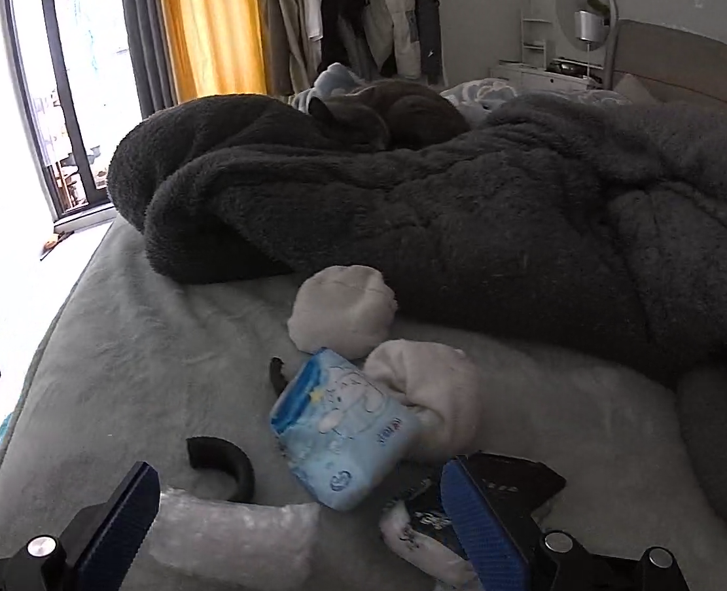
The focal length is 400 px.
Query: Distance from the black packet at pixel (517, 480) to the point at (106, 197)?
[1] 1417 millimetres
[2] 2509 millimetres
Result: [2] 2509 millimetres
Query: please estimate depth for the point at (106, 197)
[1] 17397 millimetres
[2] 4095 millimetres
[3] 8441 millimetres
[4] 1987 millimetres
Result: [4] 1987 millimetres
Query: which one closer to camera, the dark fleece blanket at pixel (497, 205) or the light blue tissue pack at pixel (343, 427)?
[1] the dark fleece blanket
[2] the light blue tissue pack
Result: [2] the light blue tissue pack
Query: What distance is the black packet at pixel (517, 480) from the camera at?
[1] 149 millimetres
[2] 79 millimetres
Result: [1] 149 millimetres
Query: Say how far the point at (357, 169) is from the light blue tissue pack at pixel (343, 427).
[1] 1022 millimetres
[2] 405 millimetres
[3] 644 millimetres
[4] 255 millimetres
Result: [4] 255 millimetres
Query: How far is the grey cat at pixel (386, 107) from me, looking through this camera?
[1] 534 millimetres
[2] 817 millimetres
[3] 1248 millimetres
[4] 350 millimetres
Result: [1] 534 millimetres
